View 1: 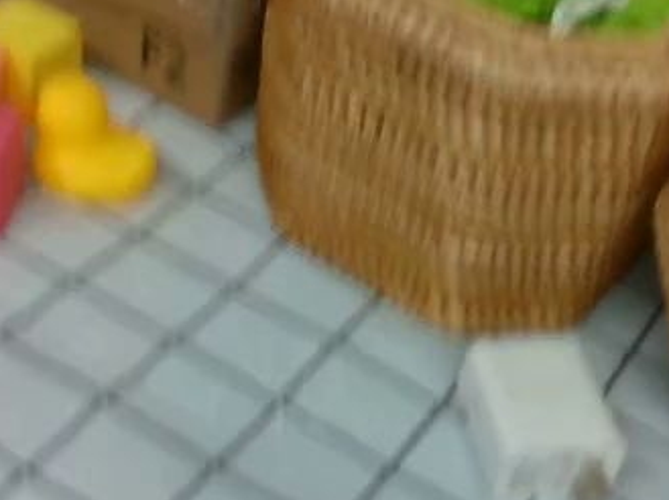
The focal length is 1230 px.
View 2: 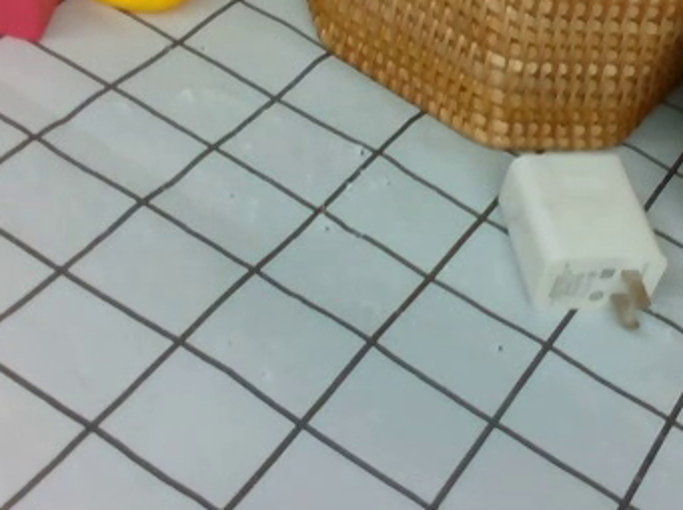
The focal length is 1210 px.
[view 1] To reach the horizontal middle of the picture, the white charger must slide left.
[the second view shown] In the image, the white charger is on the right.
